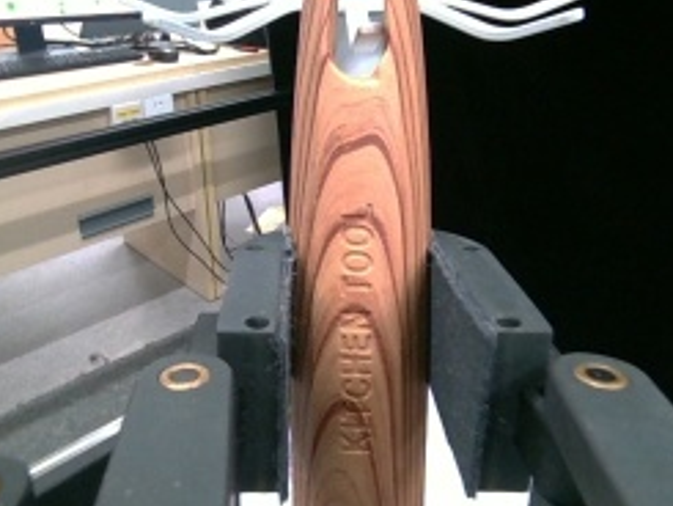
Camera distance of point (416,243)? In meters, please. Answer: Roughly 0.101 m.
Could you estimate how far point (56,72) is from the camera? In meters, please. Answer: Roughly 1.448 m.
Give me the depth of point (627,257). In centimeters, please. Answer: Roughly 113.6 cm.
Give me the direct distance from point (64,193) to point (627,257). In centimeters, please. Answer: Roughly 125.0 cm.
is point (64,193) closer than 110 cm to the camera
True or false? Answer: False.
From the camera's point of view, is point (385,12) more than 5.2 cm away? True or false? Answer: True.
